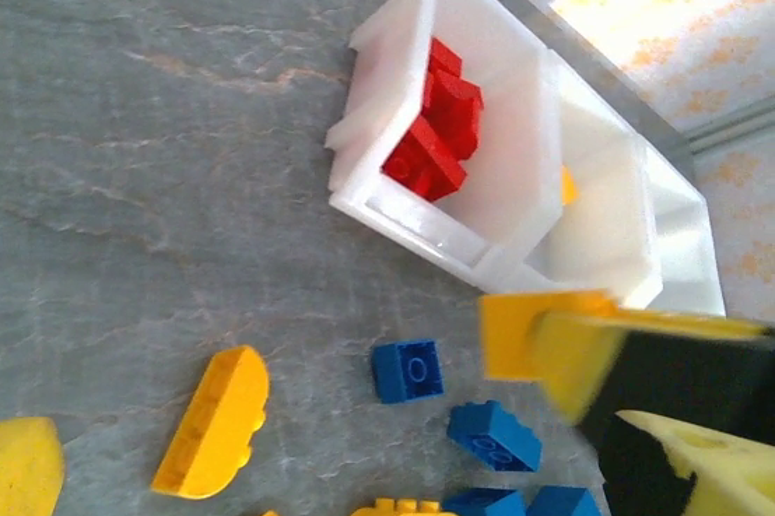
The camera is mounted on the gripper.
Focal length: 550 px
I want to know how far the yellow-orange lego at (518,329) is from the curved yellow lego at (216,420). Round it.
12 centimeters
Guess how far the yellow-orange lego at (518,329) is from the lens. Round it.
21 centimeters
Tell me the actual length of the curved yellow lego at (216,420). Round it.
6 centimeters
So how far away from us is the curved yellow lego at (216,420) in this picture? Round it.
22 centimeters
